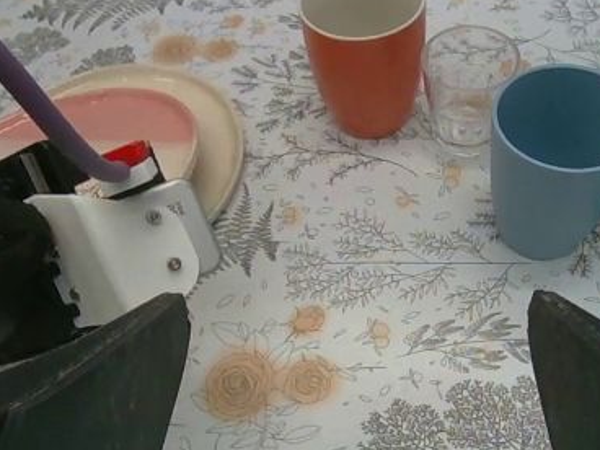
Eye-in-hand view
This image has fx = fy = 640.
compared to the blue cup at [566, 121], the orange mug at [364, 7] is more to the left in this shot.
Considering only the image's vertical axis, the way the blue cup at [566, 121] lies from the orange mug at [364, 7] is down.
